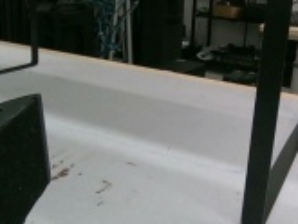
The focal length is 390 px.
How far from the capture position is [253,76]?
5.679ft

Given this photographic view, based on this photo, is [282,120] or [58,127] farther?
[282,120]

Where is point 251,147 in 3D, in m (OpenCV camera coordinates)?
(0.054, 0.018, 0.200)

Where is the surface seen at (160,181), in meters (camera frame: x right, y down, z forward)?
(0.008, 0.046, 0.265)

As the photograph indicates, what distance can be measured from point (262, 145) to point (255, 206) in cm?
3.6

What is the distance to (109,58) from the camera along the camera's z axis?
2492 mm

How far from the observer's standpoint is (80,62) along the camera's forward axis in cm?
56.3

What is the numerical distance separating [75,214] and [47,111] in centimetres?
17.1

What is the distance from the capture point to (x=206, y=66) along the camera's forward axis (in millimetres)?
3209

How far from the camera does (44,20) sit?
6.558 feet

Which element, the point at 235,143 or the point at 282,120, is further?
the point at 282,120

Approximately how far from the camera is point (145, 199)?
0.799 feet

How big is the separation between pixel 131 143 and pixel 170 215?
0.322 feet

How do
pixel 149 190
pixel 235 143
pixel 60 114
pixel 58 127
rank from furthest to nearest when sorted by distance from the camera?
pixel 60 114 → pixel 58 127 → pixel 235 143 → pixel 149 190

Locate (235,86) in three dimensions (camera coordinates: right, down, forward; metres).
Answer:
(0.109, -0.033, 0.478)

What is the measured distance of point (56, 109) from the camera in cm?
38.6

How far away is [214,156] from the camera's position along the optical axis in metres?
0.30

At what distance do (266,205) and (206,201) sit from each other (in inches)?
1.42

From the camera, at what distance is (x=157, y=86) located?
468mm

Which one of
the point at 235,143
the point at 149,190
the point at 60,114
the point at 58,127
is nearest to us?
the point at 149,190

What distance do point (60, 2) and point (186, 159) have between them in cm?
196.5

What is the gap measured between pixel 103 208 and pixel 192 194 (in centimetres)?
5.5

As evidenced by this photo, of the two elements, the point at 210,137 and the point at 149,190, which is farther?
the point at 210,137
